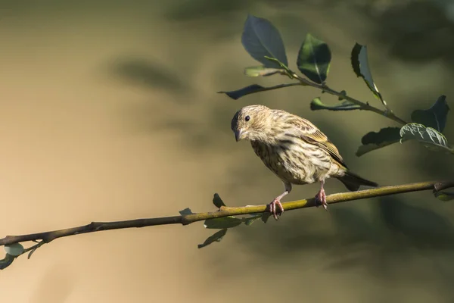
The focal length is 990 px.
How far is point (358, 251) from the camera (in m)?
0.675
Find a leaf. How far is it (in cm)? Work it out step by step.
Pixel: (253, 90)
Edge pixels: (218, 93), (299, 83)
Size in the image = sqrt((299 - 218)**2 + (93 - 83)**2) = 82 px
Real size ~ 5.2 cm
Depth = focal length * real size / size in the image = 990 * 5.2 / 82 = 62.8 cm
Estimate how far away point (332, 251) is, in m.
0.675
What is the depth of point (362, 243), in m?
0.677
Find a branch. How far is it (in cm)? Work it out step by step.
Pixel: (348, 98)
Edge pixels: (290, 73), (405, 122)
Size in the image = sqrt((405 - 290)**2 + (122 - 73)**2) = 125 px
Real size ~ 8.0 cm
Depth = focal length * real size / size in the image = 990 * 8.0 / 125 = 63.4 cm
